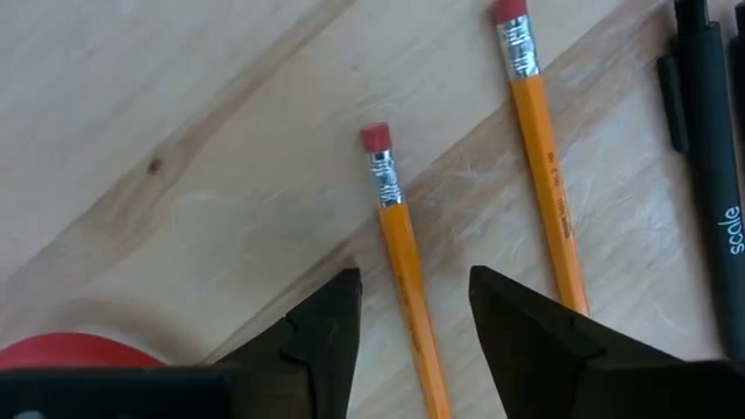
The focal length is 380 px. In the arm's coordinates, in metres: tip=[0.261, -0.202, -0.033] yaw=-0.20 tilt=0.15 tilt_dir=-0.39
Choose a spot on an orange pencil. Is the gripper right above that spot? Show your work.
Orange pencil: pixel (376, 134)
Going straight down, the gripper lands at: (410, 279)
Error right in the image ≈ -0.011 m
Error up in the image ≈ 0.045 m
Image right, in the arm's axes = (cos(yaw), sin(yaw)) = (cos(-0.20), sin(-0.20)) = (0.980, -0.199)
Image up, in the arm's axes = (-sin(yaw), cos(yaw)) = (0.199, 0.980)
Move = error right · image right + error up · image up = -0.011 · (0.980, -0.199) + 0.045 · (0.199, 0.980) = (-0.002, 0.046) m
Target = tip + move = (0.261, -0.202) + (-0.002, 0.046) = (0.259, -0.156) m
Length of the move = √((-0.002)² + 0.046²) = 0.046 m
Lined up (within 0.02 m)? 0.046 ≥ 0.02, so no
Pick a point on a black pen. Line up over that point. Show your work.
Black pen: pixel (696, 135)
Going straight down, the gripper lands at: (410, 279)
Error right in the image ≈ 0.065 m
Error up in the image ≈ 0.043 m
Image right, in the arm's axes = (cos(yaw), sin(yaw)) = (cos(-0.20), sin(-0.20)) = (0.980, -0.199)
Image up, in the arm's axes = (-sin(yaw), cos(yaw)) = (0.199, 0.980)
Move = error right · image right + error up · image up = 0.065 · (0.980, -0.199) + 0.043 · (0.199, 0.980) = (0.072, 0.029) m
Target = tip + move = (0.261, -0.202) + (0.072, 0.029) = (0.333, -0.173) m
Length of the move = √(0.072² + 0.029²) = 0.078 m
Already lined up (within 0.02 m)? 0.078 ≥ 0.02, so no
